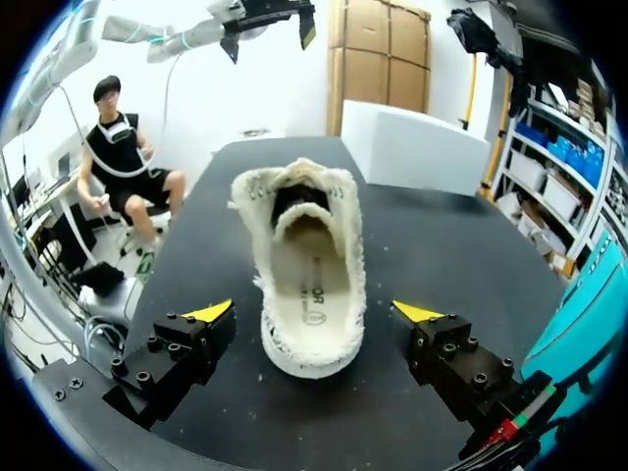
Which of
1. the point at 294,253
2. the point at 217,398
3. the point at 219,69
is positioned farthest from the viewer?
the point at 219,69

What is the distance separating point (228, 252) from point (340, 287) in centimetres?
13.9

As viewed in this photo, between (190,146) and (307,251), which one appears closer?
(307,251)

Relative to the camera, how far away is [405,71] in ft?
3.518

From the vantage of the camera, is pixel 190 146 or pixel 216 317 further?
pixel 190 146

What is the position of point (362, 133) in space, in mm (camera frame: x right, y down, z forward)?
(103, -211, 399)

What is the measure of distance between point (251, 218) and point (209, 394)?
0.460 feet

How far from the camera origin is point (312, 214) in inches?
6.13

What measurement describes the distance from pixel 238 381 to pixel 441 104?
2005 mm

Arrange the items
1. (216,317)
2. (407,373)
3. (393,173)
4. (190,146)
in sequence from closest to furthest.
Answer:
(216,317) → (407,373) → (393,173) → (190,146)

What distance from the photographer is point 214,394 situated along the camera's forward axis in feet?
0.348

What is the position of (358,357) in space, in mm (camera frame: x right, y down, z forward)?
(35, 98, 140)

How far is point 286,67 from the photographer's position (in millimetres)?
1101

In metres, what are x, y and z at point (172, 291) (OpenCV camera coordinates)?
(-0.150, 0.062, 0.176)

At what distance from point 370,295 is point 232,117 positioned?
156.3cm

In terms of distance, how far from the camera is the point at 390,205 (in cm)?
32.5

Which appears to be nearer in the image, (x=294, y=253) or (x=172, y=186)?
(x=294, y=253)

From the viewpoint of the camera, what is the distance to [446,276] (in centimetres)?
20.6

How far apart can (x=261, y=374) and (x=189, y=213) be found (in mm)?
268

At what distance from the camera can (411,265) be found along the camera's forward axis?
0.728 ft

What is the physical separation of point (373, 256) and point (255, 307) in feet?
0.459

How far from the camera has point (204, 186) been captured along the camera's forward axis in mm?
364

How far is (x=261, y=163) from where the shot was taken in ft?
1.503
